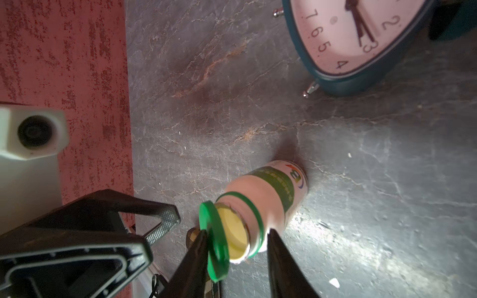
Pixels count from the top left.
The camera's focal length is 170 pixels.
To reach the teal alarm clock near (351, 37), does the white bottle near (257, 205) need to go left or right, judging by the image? right
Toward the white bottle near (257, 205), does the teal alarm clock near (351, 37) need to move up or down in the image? down
